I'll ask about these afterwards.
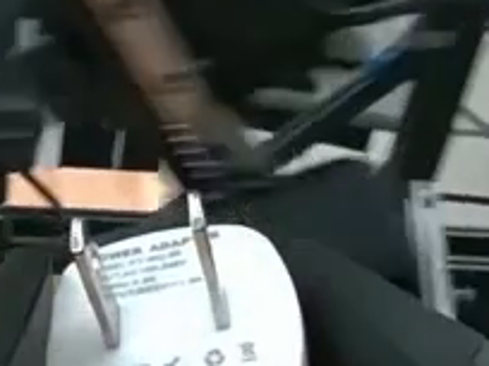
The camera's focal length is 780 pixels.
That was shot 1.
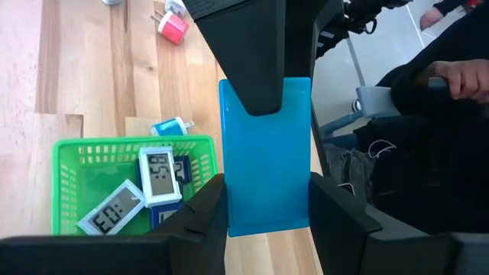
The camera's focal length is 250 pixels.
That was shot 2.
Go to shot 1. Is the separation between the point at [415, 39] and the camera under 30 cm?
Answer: no
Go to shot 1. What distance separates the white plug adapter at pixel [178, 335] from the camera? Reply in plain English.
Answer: 9.0 cm from the camera.
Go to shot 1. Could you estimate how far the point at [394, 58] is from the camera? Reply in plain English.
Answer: 61.6 cm from the camera.
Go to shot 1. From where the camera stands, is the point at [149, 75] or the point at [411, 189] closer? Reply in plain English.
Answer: The point at [149, 75] is in front.
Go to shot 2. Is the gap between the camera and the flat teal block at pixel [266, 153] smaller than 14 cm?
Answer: yes
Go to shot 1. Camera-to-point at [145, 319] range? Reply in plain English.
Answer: Close to 9.2 cm.
